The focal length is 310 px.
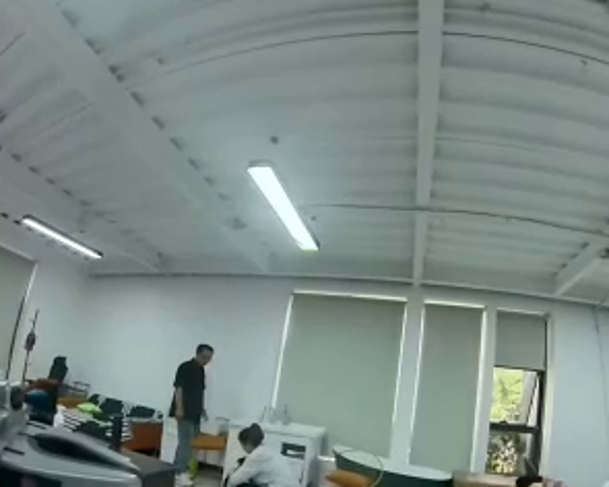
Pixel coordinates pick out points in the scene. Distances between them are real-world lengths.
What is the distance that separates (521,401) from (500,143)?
9.467ft

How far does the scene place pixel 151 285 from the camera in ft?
15.990

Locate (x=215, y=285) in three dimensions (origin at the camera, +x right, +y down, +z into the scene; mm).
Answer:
(-1257, 553, 4487)

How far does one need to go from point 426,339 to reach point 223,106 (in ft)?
9.777

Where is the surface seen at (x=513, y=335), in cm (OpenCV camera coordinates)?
(241.3, 94.0, 299.6)

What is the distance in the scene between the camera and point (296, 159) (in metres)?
2.502

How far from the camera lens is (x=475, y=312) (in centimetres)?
325.7

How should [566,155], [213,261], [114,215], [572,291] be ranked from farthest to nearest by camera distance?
1. [213,261]
2. [114,215]
3. [572,291]
4. [566,155]

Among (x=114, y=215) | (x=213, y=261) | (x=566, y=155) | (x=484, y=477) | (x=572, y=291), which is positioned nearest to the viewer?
(x=566, y=155)

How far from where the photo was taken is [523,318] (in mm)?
3045

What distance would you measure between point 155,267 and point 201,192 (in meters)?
2.307

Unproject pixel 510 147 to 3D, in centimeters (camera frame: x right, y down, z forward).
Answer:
(126.3, -70.7, 180.9)

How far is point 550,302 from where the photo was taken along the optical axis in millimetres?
2942

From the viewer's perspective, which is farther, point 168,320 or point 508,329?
point 168,320

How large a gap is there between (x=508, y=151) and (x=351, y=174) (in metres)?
1.138

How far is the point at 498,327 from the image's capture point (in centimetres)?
310.4

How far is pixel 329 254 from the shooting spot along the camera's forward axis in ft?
12.371

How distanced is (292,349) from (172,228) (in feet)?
6.847

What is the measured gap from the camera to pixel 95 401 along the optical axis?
398.2cm

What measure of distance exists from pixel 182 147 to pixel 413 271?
2.404 m

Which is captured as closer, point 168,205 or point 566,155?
point 566,155

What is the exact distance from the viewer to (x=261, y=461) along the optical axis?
210.7cm
